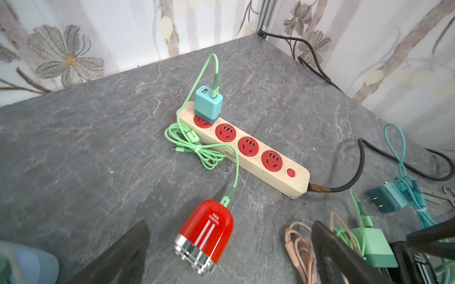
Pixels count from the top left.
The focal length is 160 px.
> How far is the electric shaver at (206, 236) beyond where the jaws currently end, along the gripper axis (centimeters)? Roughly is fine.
Estimated 5 cm.
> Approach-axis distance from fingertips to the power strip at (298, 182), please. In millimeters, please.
Around 131 mm to go.
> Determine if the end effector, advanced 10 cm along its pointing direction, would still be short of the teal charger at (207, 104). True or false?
True
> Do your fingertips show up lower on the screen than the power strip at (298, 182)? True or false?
True.
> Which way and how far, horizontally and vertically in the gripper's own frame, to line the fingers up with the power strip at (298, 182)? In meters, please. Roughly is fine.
Move the gripper 0.10 m right and 0.08 m down.
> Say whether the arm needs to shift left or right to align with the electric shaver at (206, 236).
The answer is left.
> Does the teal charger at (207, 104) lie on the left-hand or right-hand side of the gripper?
Confirmed: left.
